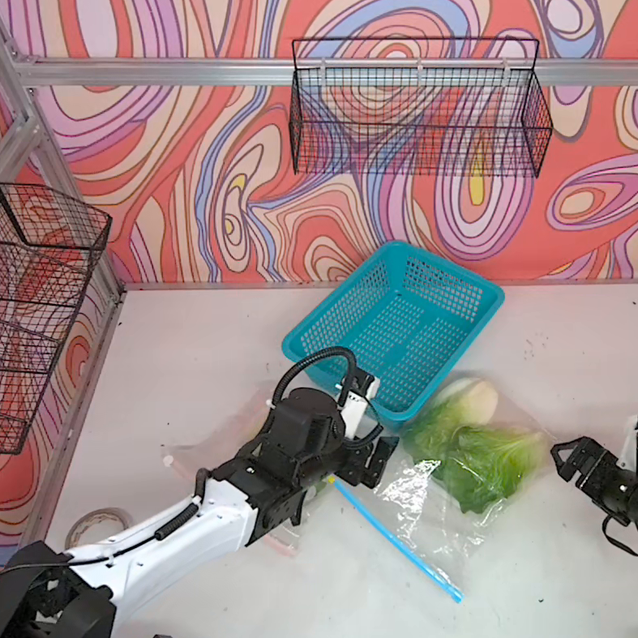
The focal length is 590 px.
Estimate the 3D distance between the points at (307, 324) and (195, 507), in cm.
51.7
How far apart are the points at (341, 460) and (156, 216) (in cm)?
66.1
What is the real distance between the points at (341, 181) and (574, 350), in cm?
53.6
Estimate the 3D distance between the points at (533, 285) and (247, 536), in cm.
84.6
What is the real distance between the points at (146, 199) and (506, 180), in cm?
66.7
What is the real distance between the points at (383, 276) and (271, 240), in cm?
23.5
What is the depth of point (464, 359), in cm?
105.6
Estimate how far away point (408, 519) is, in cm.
83.4
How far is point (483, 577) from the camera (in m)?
0.853
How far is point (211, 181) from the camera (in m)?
1.083
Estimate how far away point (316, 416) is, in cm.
64.7
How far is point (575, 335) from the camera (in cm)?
114.6
